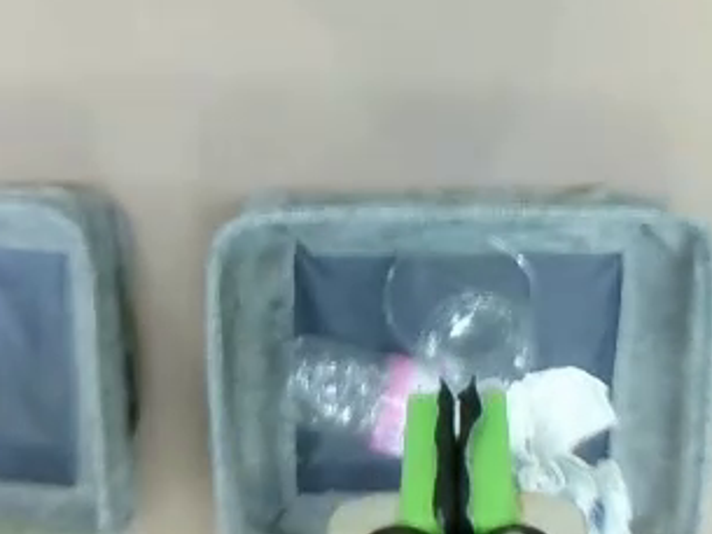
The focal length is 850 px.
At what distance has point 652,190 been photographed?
0.52m

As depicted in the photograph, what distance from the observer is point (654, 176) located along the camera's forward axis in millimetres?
516

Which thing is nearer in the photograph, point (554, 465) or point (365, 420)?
point (554, 465)

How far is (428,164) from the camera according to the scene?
517 mm

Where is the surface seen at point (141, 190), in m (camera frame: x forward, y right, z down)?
(0.521, -0.136, -0.048)

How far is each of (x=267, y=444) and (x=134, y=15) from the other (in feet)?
0.93

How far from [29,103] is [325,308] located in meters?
0.23

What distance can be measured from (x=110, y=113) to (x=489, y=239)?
24.9 centimetres

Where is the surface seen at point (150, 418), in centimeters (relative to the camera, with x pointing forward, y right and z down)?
(54.2, -13.6, 10.0)

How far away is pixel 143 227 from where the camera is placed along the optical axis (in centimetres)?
52.4

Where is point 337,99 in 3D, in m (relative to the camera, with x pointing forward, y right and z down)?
(0.512, -0.012, -0.103)

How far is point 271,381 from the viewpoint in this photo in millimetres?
527

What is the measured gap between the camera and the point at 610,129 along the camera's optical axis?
513mm

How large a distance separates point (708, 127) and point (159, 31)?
35.7cm

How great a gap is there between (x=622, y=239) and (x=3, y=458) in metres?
0.44

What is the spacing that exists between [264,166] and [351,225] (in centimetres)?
6.6

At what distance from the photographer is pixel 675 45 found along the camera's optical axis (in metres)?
0.51

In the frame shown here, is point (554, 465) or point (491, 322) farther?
point (491, 322)

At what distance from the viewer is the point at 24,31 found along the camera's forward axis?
507 mm

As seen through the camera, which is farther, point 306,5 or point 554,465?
point 306,5

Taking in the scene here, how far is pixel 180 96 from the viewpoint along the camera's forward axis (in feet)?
1.68
